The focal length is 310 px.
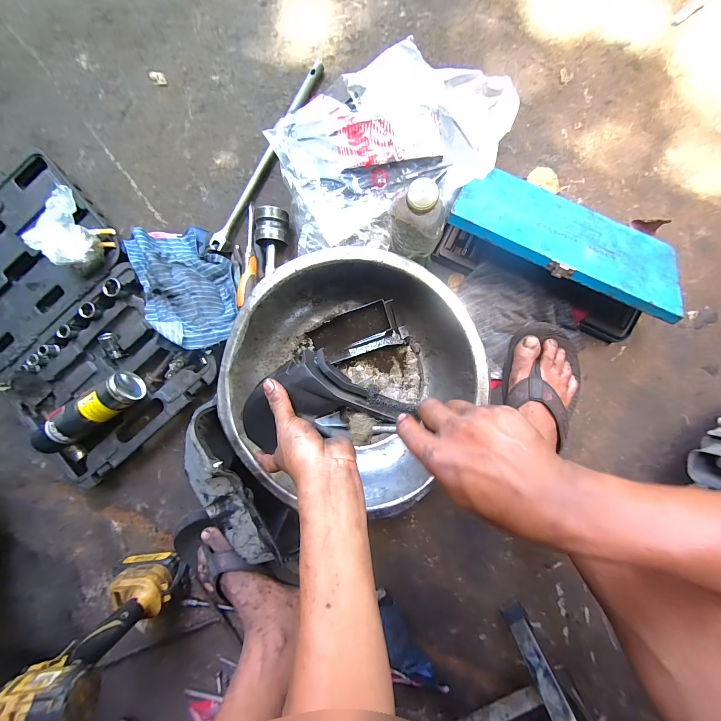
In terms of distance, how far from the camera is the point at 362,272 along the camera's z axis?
1.475 ft

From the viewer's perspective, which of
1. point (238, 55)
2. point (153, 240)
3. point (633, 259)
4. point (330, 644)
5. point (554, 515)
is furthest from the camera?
point (238, 55)

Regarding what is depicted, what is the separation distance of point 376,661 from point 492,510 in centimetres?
14.4

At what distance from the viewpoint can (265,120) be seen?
20.57 inches

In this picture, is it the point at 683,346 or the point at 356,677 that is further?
the point at 683,346

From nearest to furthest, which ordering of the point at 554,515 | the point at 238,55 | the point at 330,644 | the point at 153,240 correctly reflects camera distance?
the point at 554,515 < the point at 330,644 < the point at 153,240 < the point at 238,55

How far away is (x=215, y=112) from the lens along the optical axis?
1.748 ft

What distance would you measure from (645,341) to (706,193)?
248 millimetres

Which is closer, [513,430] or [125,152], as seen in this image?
[513,430]

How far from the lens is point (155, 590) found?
501 mm

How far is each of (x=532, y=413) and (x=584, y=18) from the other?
2.083ft

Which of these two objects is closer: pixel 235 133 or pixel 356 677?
pixel 356 677

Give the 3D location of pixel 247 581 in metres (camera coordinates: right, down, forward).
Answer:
(-0.176, 0.345, 0.481)

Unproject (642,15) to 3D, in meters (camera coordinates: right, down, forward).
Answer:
(0.444, -0.543, 0.486)

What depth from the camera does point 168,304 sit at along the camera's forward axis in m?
0.48

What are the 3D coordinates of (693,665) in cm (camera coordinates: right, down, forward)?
(20.3, 18.6, 18.8)

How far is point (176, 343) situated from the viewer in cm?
46.0

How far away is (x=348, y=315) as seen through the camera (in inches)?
18.97

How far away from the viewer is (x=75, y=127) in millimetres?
548

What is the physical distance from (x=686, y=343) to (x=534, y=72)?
0.49m

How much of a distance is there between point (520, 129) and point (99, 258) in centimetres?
70.7

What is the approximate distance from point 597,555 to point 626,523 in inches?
1.08

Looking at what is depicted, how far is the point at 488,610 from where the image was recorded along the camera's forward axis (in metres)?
0.51
